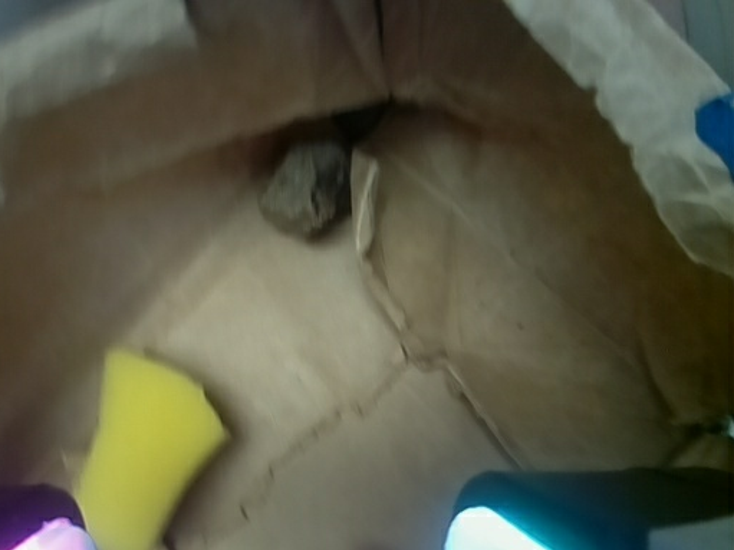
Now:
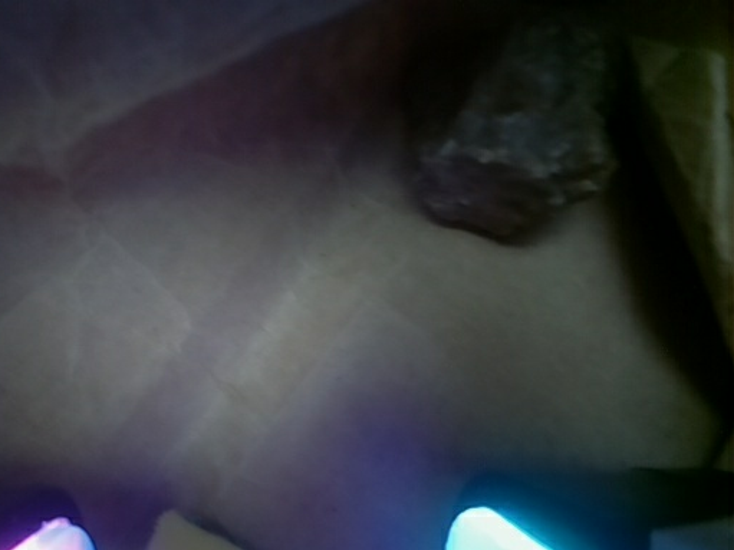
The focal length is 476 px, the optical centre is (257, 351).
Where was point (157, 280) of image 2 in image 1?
[140, 243]
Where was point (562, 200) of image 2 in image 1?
[308, 229]
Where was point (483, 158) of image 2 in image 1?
[272, 207]
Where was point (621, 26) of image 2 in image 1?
[344, 153]
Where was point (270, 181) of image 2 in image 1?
[198, 203]
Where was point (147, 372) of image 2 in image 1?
[131, 285]
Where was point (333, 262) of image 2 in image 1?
[227, 244]
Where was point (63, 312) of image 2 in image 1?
[98, 251]
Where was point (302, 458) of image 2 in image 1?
[198, 333]
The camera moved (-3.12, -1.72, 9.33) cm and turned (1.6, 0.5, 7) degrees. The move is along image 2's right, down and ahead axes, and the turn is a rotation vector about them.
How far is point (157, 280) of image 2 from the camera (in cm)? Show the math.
Same point in image 1: (140, 243)
Lens distortion: small
Without the rotation = (140, 243) rotated by (-1.6, -0.5, -7) degrees = (125, 272)
Shift in x = 125 − 157 = -32 px
Pixels from centre = 125 − 257 = -132 px
Depth = (focal length × move right − pixels from centre × move ahead) ÷ shift = (476 × (-3.12) − (-132) × 9.33) ÷ (-32) = (-1485.12 − (-1231.56)) ÷ (-32) = -253.56 ÷ (-32) = 7.9 cm
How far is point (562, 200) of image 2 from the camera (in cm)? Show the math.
Same point in image 1: (308, 229)
Lens distortion: too large to triangulate
Depth ≈ 6.1 cm
